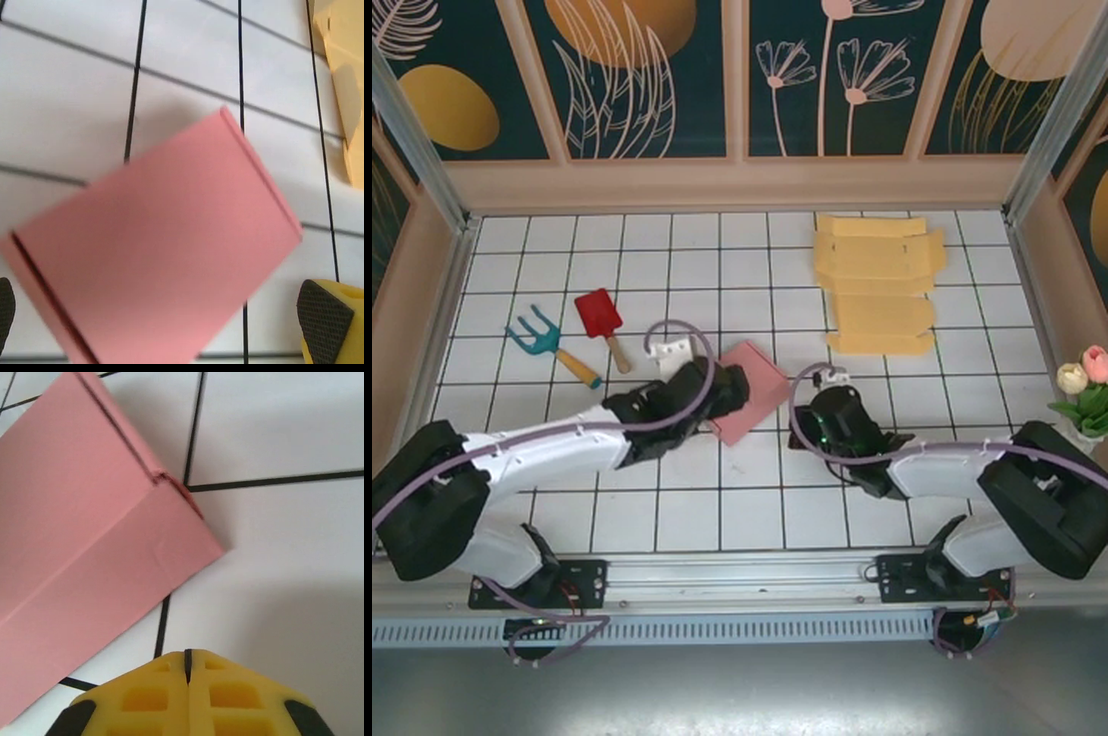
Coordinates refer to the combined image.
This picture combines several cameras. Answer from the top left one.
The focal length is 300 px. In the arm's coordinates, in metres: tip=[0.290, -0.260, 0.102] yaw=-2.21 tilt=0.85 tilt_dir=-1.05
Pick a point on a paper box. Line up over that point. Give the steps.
Paper box: pixel (153, 242)
Where the gripper would land: (106, 287)
Offset right in the picture ≈ 0.023 m
Offset up in the picture ≈ 0.022 m
Picture right, in the arm's axes = (cos(yaw), sin(yaw)) = (cos(-2.21), sin(-2.21)) = (-0.597, -0.803)
Picture up, in the arm's axes = (-sin(yaw), cos(yaw)) = (0.803, -0.597)
Move = offset right * picture right + offset up * picture up = 0.023 * (-0.597, -0.803) + 0.022 * (0.803, -0.597) = (0.004, -0.032) m
Target = tip + move = (0.290, -0.260) + (0.004, -0.032) = (0.294, -0.292) m
Length of the move = sqrt(0.004^2 + (-0.032)^2) = 0.032 m
Already lined up (within 0.02 m)? 0.032 >= 0.02, so no
